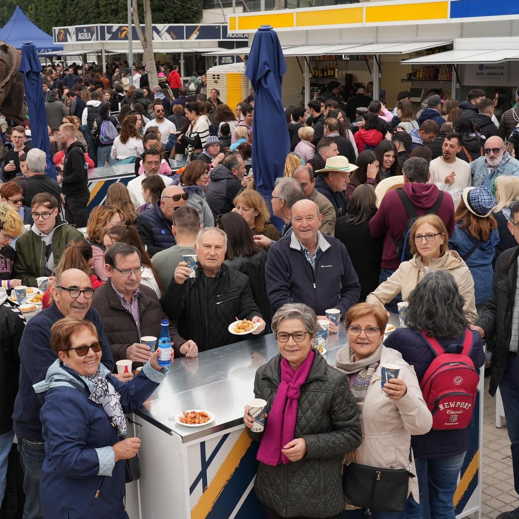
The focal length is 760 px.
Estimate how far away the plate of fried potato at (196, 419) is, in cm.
405.1
